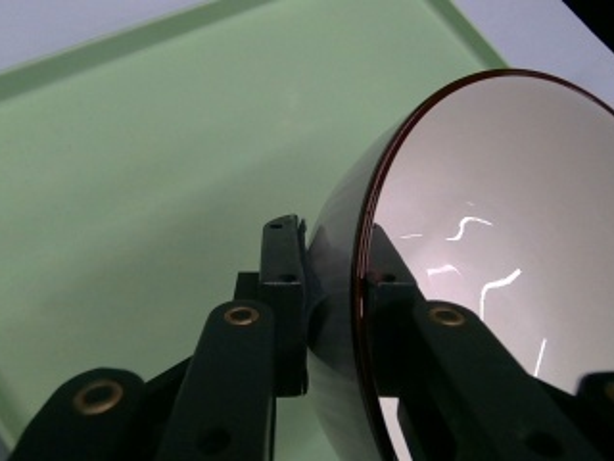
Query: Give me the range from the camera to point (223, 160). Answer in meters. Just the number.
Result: 0.221
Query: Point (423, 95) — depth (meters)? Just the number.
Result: 0.300
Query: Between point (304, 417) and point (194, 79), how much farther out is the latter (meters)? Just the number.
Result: 0.042
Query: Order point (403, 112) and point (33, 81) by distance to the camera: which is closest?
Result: point (33, 81)
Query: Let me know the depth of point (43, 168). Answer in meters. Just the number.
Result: 0.184
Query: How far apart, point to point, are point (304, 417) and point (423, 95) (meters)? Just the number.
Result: 0.227
